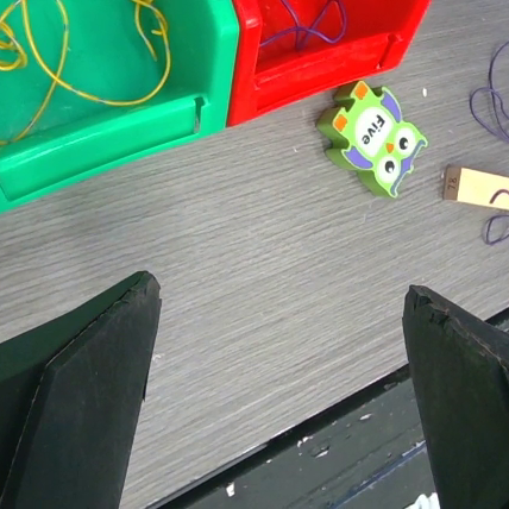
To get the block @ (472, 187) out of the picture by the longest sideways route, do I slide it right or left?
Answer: Left
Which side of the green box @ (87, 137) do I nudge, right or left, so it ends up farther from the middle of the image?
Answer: Right
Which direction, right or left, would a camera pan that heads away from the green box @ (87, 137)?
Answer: Right
